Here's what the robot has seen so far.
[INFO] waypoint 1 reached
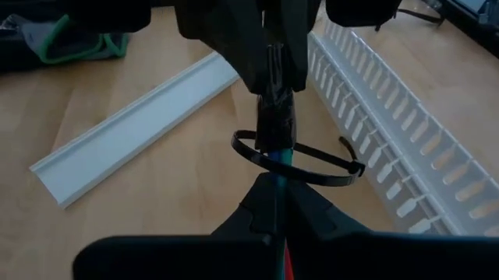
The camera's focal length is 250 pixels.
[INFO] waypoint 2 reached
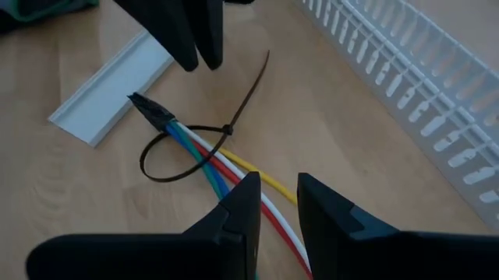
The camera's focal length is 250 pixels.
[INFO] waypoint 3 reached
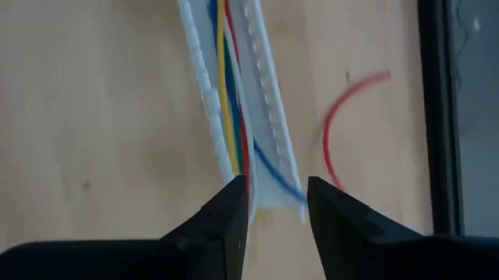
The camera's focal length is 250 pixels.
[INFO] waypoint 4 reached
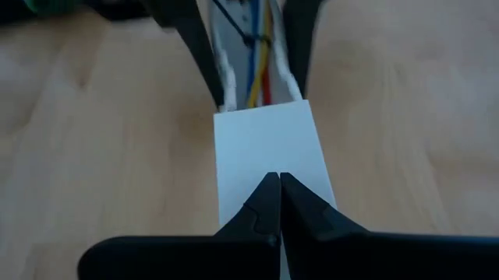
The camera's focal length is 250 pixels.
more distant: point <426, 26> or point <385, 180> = point <426, 26>
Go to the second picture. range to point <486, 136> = 16.1 cm
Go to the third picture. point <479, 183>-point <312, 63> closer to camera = point <312, 63>
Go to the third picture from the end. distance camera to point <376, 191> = 19.4 cm
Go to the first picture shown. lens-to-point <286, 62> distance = 10.0 cm
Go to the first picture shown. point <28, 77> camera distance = 29.0 cm
